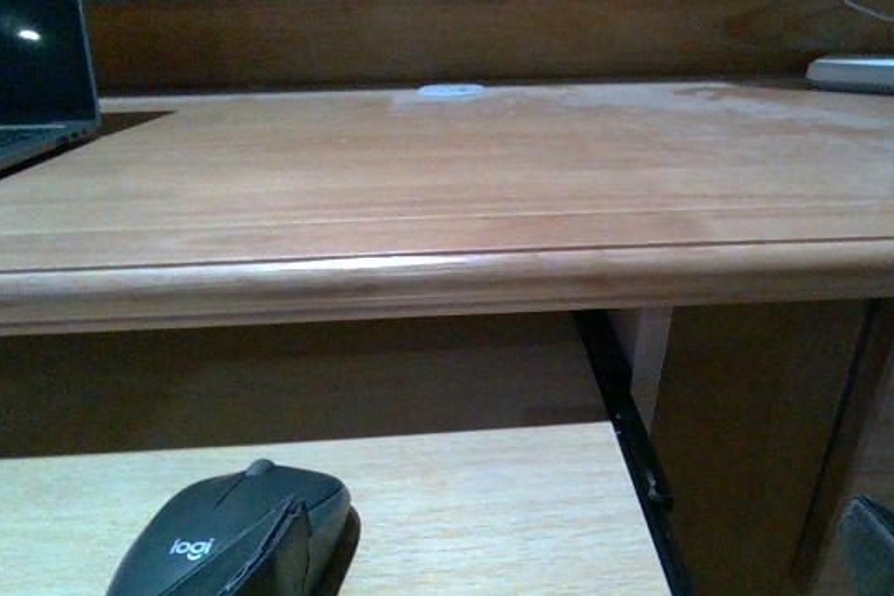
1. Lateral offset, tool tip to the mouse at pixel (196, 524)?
3.9 in to the left
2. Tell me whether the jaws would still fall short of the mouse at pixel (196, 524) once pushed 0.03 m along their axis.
yes
